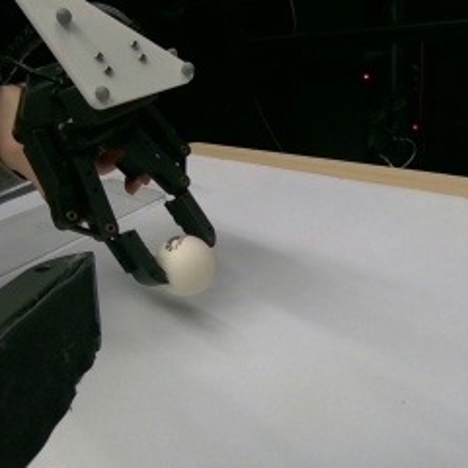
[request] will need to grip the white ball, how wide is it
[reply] ~1.2 inches
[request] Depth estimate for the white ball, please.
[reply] ~10.4 inches
